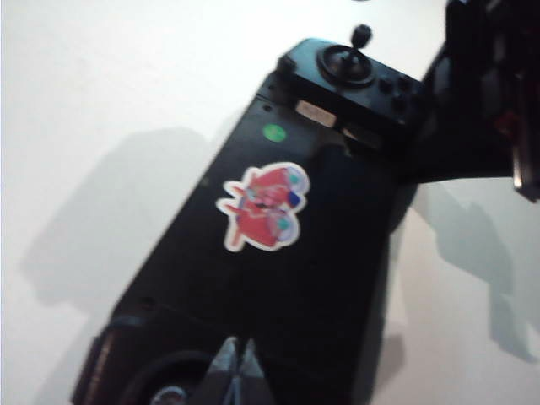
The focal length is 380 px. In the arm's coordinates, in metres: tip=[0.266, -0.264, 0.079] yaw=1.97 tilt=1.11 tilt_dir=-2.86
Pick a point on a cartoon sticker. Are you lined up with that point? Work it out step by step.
Cartoon sticker: pixel (267, 200)
Where the gripper would land if lowered straight down: (212, 390)
Error right in the image ≈ 0.011 m
Error up in the image ≈ 0.067 m
Image right, in the arm's axes = (cos(yaw), sin(yaw)) = (cos(1.97), sin(1.97)) = (-0.389, 0.921)
Image up, in the arm's axes = (-sin(yaw), cos(yaw)) = (-0.921, -0.389)
Move = error right × image right + error up × image up = 0.011 × (-0.389, 0.921) + 0.067 × (-0.921, -0.389) = (-0.066, -0.016) m
New position = tip + move = (0.266, -0.264) + (-0.066, -0.016) = (0.200, -0.280) m
Distance to move = √((-0.066)² + (-0.016)²) = 0.068 m
Lined up (within 0.02 m)? 0.068 ≥ 0.02, so no
